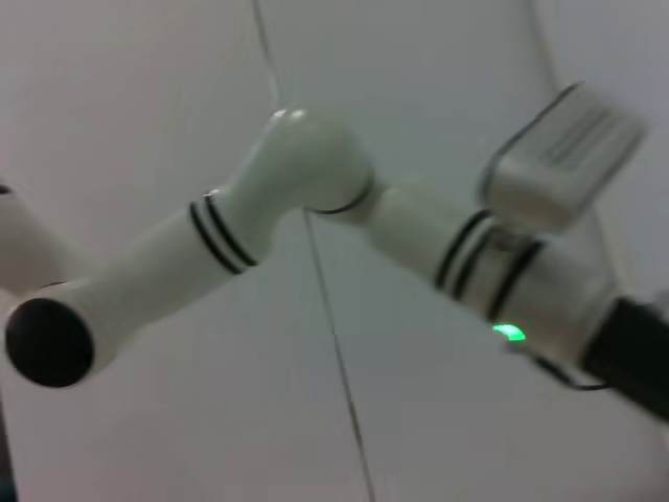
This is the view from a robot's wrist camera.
* **estimated depth of the spot at (192, 398):** 734 millimetres
* **the spot at (392, 480) camera distance:** 766 millimetres
* **the spot at (327, 382) range from camera:** 767 millimetres
* **camera range to the spot at (466, 431):** 793 millimetres
* **the spot at (325, 230) distance to camera:** 789 millimetres
* **depth to the spot at (460, 426):** 792 millimetres
* **range to the spot at (193, 44):** 785 millimetres
